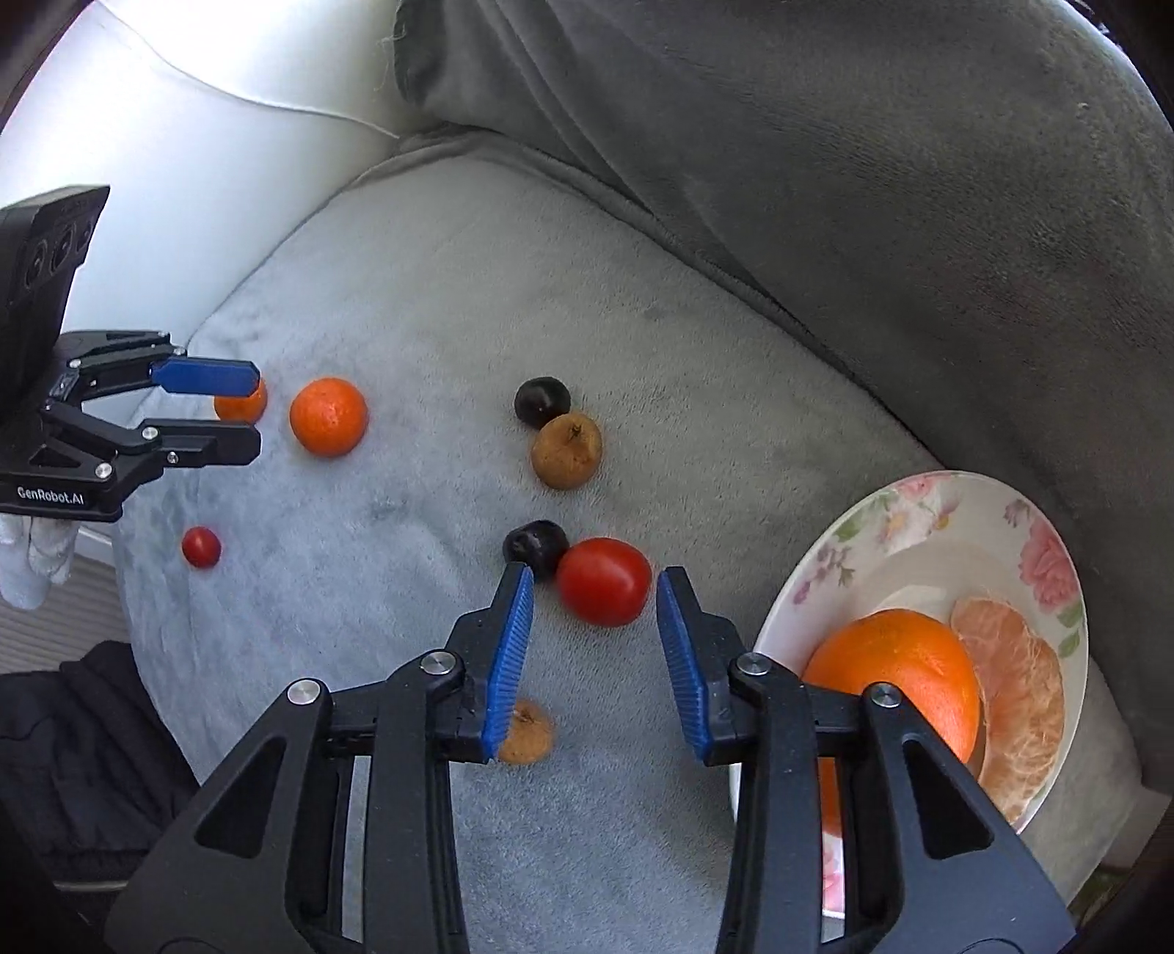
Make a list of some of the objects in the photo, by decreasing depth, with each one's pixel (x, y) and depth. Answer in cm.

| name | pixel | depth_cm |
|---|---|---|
| orange fruit | [329, 417] | 18.7 |
| black round fruit | [539, 401] | 18.1 |
| brown round fruit | [566, 452] | 16.6 |
| black round fruit | [541, 544] | 15.7 |
| red cherry tomato | [606, 582] | 14.4 |
| brown round fruit | [530, 739] | 13.2 |
| orange fruit | [910, 650] | 9.2 |

